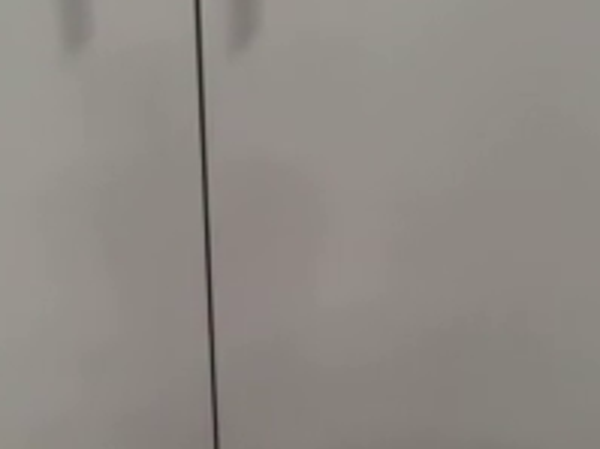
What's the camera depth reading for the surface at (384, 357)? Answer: It's 632 mm away.
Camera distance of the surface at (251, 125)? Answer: Somewhere near 528 mm.
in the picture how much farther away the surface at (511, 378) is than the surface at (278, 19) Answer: Close to 157 mm.
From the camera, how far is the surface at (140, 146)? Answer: Approximately 532 mm.
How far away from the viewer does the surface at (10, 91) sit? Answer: 509 mm.
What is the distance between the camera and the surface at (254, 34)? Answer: Around 498 mm.
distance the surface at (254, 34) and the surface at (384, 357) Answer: The distance is about 237 mm.
